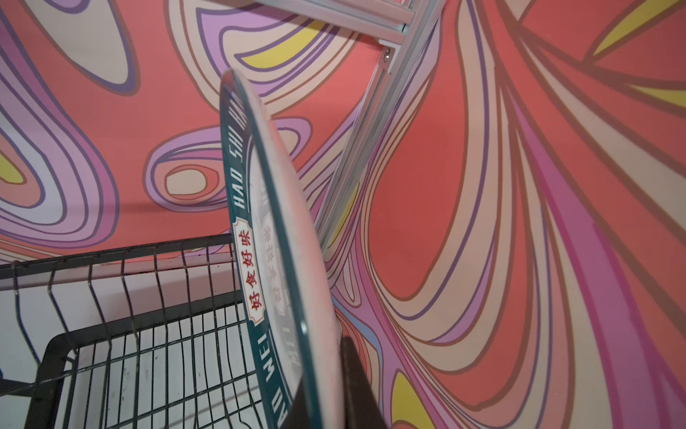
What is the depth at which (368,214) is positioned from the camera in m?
0.416

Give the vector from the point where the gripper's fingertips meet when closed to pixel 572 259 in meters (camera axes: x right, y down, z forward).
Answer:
(0.164, -0.022, 0.074)

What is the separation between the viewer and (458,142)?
250mm

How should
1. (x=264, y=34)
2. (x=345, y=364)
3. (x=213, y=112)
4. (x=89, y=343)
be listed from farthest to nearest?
(x=89, y=343)
(x=213, y=112)
(x=264, y=34)
(x=345, y=364)

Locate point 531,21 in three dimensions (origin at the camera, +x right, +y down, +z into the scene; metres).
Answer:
(0.157, -0.140, 0.187)

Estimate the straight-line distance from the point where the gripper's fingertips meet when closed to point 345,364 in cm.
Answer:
2.2

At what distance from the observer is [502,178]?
0.687ft

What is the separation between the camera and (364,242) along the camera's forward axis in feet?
1.403

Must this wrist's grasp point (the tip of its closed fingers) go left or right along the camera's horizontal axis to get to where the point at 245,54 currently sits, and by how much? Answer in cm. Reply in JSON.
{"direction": "left", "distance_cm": 10.5}

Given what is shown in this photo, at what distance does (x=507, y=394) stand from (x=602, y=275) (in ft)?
0.410

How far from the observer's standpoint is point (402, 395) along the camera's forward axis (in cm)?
33.7

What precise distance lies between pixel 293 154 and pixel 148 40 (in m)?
0.215

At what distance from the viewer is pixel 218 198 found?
426 mm

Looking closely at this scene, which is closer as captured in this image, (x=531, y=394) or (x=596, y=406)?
(x=596, y=406)

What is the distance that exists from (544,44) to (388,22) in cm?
15.4

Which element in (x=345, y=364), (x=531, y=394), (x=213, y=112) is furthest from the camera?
(x=213, y=112)

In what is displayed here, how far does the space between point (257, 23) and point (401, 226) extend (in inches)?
11.27

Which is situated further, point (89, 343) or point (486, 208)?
point (89, 343)

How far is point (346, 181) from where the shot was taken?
446mm

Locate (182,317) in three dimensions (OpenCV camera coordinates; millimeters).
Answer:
(-244, 157, 393)

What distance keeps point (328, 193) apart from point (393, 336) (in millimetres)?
267

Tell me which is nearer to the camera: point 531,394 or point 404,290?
point 531,394

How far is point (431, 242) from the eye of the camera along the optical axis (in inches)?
11.32

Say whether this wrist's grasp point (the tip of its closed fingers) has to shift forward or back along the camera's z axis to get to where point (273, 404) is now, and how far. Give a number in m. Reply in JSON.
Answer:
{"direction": "forward", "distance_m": 0.057}

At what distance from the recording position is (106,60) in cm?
25.1

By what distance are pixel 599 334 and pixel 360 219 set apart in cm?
31.4

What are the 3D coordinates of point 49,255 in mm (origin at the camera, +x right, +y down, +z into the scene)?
(-479, 65, 407)
